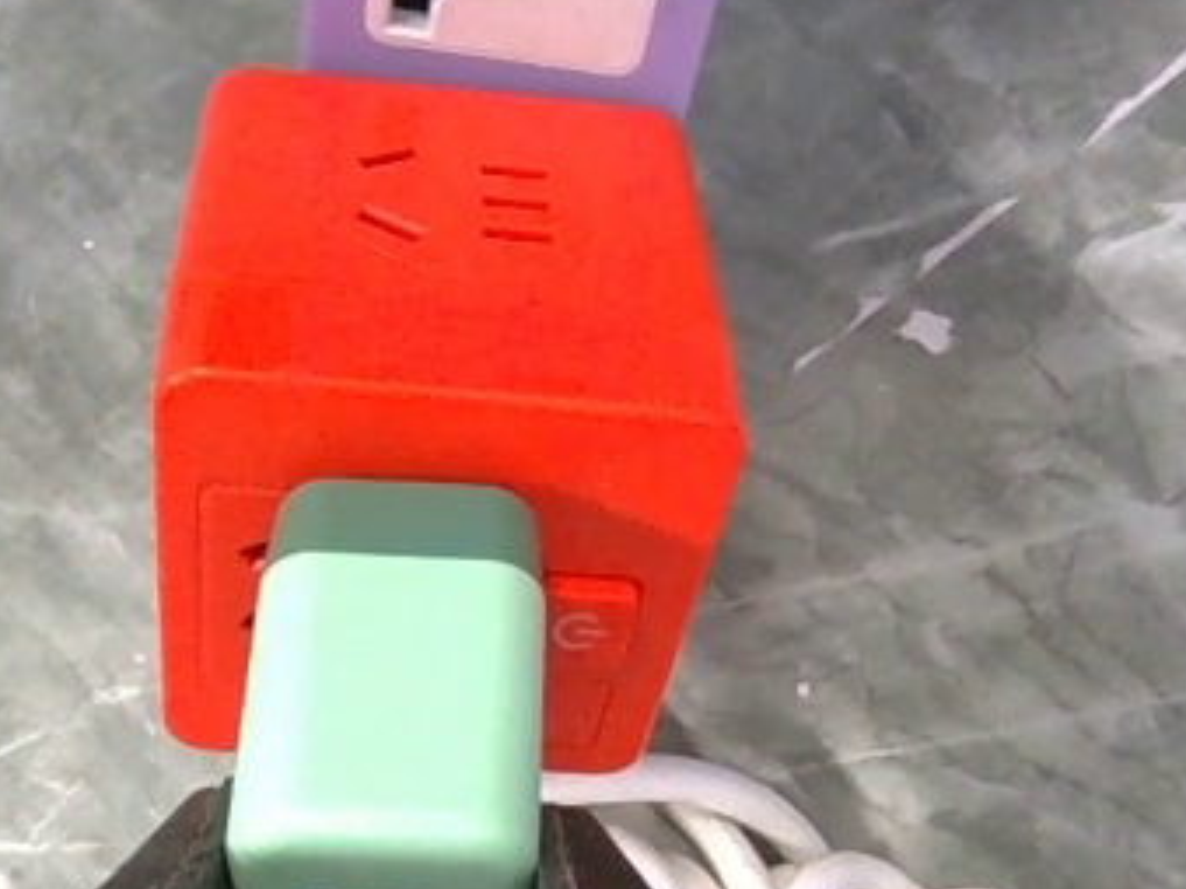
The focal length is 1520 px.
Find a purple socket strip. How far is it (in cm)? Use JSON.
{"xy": [488, 5], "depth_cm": 17.8}
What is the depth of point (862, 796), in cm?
24.8
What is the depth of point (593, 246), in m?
0.161
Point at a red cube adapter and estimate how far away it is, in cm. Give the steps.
Position in the image: (446, 320)
Endpoints: (154, 404), (744, 439)
Size in pixels = √((744 - 154)² + (439 - 404)²) = 591 px
True size ≈ 5.7 cm
Depth = focal length · true size / size in pixels = 1520 · 5.7 / 591 = 14.7 cm
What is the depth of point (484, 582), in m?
0.138
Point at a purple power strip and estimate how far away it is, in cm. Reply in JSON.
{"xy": [341, 47], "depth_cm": 18.3}
